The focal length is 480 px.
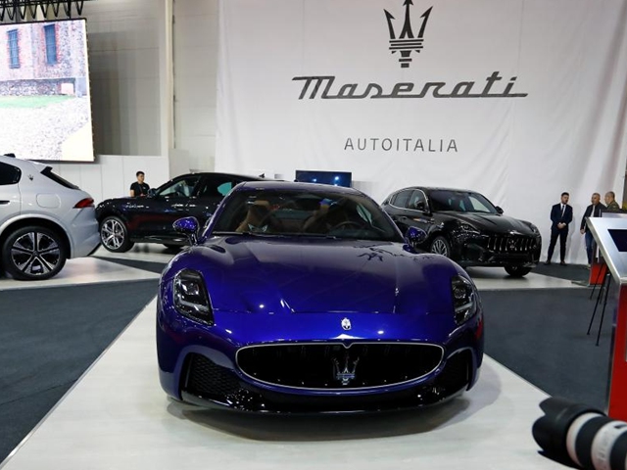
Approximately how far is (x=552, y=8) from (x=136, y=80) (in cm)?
945

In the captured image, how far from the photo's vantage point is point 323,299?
2.15 metres

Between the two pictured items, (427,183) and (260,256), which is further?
(427,183)

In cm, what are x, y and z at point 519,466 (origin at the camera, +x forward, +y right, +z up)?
(206, 90, -101)

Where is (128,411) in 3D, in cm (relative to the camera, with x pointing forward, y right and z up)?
(250, -94, -90)

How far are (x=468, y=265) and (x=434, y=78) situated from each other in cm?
493

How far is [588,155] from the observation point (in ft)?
29.7

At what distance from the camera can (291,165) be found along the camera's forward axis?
425 inches

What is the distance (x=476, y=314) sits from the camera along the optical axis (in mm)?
2349

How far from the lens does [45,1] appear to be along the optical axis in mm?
11698

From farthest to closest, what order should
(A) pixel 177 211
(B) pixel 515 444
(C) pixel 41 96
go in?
1. (C) pixel 41 96
2. (A) pixel 177 211
3. (B) pixel 515 444

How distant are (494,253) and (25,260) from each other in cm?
558

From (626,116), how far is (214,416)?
9.63 meters

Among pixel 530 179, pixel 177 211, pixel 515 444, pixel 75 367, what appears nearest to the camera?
pixel 515 444

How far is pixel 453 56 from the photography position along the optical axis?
959 cm

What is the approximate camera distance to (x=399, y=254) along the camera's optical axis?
272cm

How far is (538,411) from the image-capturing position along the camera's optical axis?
2.57 metres

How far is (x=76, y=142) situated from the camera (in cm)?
1151

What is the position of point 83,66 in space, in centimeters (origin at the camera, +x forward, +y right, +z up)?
(1102, -511, 377)

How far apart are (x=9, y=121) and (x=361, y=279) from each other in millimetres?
12443

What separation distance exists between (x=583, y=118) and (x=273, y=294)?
29.7ft

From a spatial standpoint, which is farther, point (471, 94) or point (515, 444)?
point (471, 94)

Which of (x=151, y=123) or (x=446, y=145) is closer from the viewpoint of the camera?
(x=446, y=145)
